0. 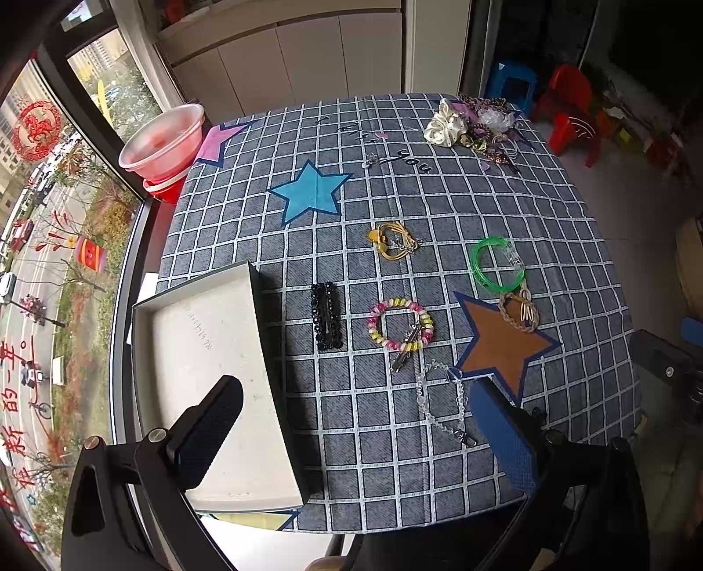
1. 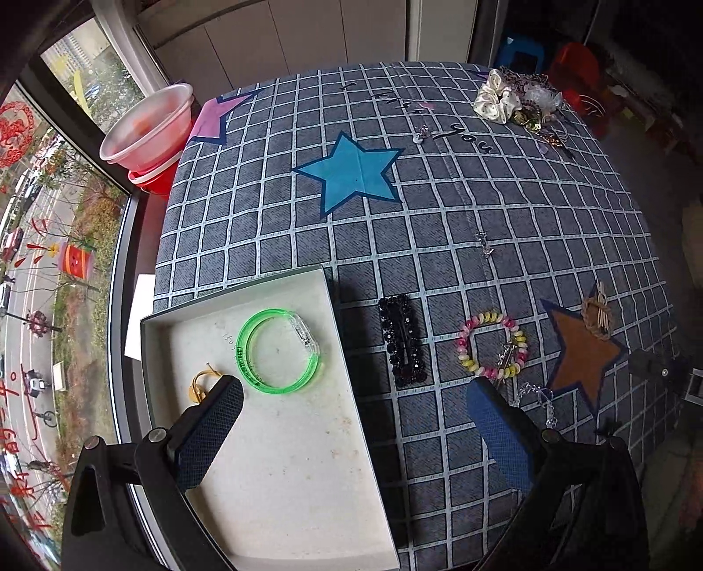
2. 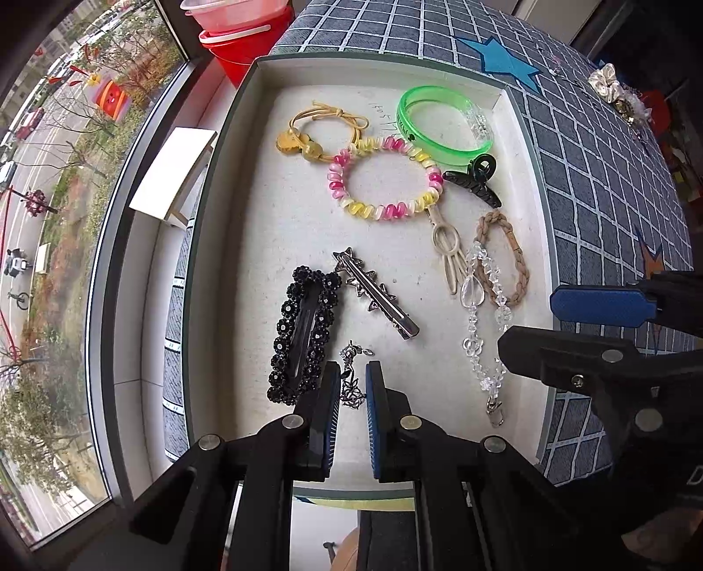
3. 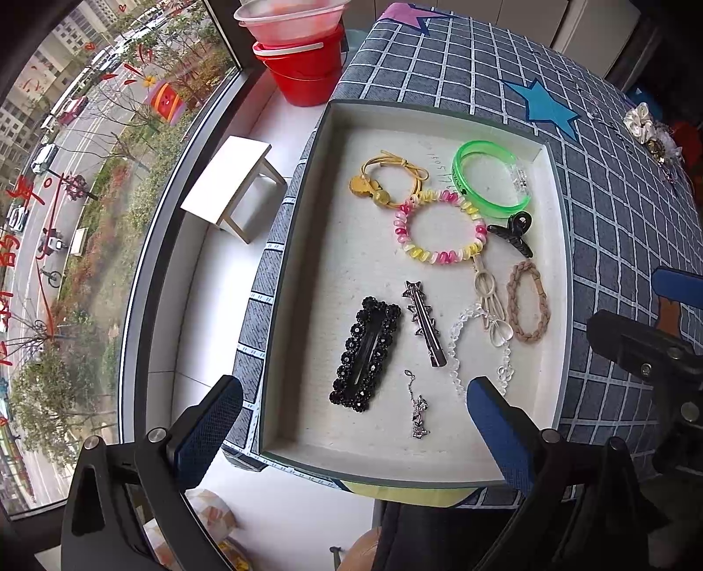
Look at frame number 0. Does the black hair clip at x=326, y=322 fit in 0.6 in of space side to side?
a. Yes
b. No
b
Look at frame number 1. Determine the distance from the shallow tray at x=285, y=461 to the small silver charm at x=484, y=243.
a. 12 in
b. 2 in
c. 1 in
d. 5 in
a
